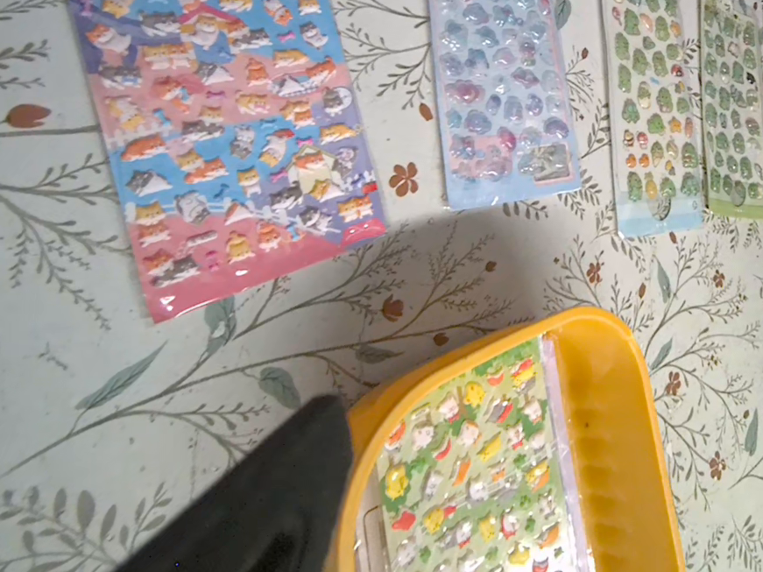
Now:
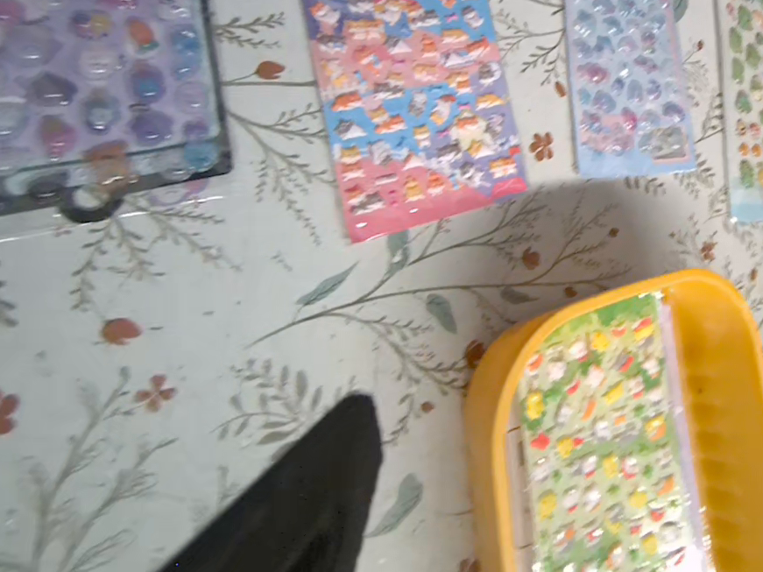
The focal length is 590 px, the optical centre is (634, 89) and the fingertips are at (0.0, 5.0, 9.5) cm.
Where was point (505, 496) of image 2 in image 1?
out of view
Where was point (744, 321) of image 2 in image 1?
[632, 352]
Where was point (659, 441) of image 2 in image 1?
[542, 489]
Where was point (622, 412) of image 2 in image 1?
[500, 466]
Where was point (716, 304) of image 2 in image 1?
[603, 339]
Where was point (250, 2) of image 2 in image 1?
out of view
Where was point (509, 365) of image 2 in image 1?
[367, 441]
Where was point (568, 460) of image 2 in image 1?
[438, 533]
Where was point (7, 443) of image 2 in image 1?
out of view
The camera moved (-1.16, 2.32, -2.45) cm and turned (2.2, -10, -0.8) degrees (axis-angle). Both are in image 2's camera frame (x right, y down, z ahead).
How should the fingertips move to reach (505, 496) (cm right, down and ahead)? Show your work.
Match in image 1: out of view, so can't triangulate
Depth ≈ 23.6 cm
Right of the camera ≈ -5.2 cm
Down from the camera ≈ 15.2 cm
Offset = (right, down, depth) - fingertips = (-5.2, 15.2, 23.6) - (0.0, 5.0, 9.5) = (-5.2, 10.2, 14.1) cm
Would closing now pinch that exact spot? no
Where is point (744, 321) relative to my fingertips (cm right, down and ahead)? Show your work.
Match in image 1: (632, 352)
Lens distortion: small
Corrected for the turn = (632, 352) rotated by (-2.2, 10, 0.8) degrees = (733, 384)
Disparity in y = 384 - 321 = 63 px
Pixels from centre = 384 - 89 = 295 px
Depth = (focal length × move down - pixels from centre × move ahead) / disparity = (590 × 2.32 - 295 × (-2.45)) / 63 = (1368.8 - (-722.75)) / 63 = 2091.55 / 63 = 33.2 cm
Right of the camera ≈ 6.1 cm
Down from the camera ≈ 12.2 cm
Offset = (right, down, depth) - fingertips = (6.1, 12.2, 33.2) - (0.0, 5.0, 9.5) = (6.1, 7.2, 23.7) cm
Would closing now pinch that exact spot? no
